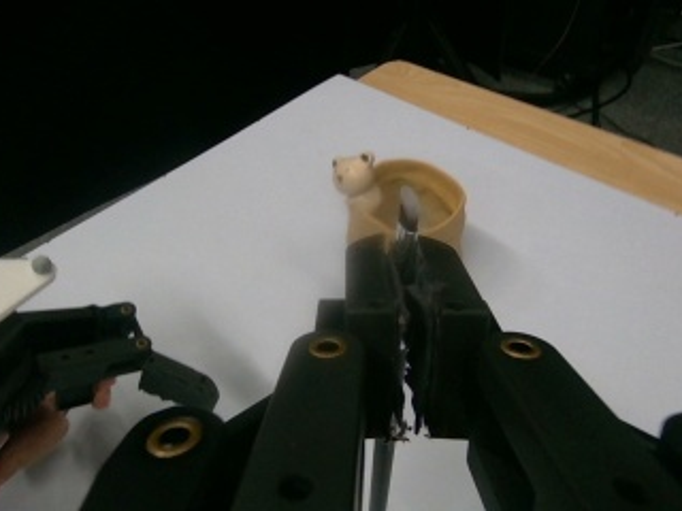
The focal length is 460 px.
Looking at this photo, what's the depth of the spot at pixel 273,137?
about 19.7 inches
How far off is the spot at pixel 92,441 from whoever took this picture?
about 11.8 inches
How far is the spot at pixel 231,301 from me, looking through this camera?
about 14.2 inches
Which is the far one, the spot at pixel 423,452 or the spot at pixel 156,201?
the spot at pixel 156,201
